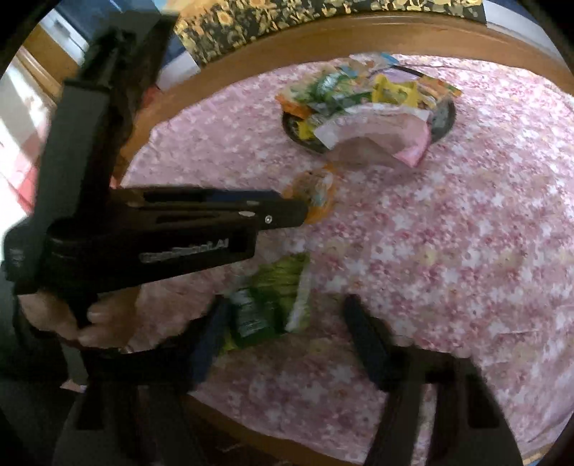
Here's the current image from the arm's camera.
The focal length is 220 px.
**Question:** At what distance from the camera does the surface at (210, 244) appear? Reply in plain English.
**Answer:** The surface at (210, 244) lies at roughly 73 millimetres from the camera.

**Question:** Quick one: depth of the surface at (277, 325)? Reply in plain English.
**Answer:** In camera coordinates, the surface at (277, 325) has a depth of 104 millimetres.

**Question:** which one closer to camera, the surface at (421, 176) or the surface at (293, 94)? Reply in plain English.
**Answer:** Of the surface at (421, 176) and the surface at (293, 94), the shallower in depth is the surface at (421, 176).

